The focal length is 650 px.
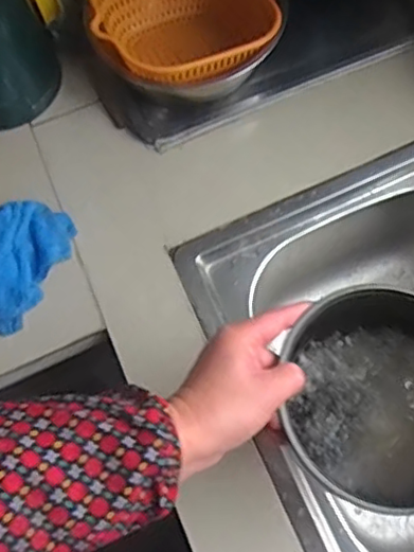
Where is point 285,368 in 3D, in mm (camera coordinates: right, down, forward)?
(56, 65, 470)

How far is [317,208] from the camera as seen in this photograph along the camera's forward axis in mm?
721

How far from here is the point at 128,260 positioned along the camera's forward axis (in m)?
0.704

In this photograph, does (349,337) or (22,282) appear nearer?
(349,337)

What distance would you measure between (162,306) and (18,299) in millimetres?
144

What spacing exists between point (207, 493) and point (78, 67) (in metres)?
0.503

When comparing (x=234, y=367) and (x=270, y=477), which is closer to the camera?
(x=234, y=367)

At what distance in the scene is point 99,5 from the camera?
2.451 feet

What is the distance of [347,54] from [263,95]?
0.131m

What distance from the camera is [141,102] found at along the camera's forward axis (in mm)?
762

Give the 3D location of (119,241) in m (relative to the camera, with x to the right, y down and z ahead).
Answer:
(-0.094, -0.039, 0.711)

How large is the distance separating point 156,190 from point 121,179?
4.2 cm

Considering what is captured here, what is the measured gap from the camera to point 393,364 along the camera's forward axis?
0.550m

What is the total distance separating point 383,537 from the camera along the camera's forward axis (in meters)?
0.761

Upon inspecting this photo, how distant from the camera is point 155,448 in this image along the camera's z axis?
1.337 ft

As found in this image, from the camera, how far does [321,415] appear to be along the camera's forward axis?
541 mm

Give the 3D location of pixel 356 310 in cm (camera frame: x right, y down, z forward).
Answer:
(13.2, 3.0, 57.6)

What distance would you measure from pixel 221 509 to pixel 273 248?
270 millimetres

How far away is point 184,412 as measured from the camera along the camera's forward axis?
43.6cm

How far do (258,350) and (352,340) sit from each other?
124mm

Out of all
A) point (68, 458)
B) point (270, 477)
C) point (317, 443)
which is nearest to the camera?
point (68, 458)

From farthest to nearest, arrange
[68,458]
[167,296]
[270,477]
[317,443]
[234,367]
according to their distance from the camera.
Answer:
[167,296] → [270,477] → [317,443] → [234,367] → [68,458]
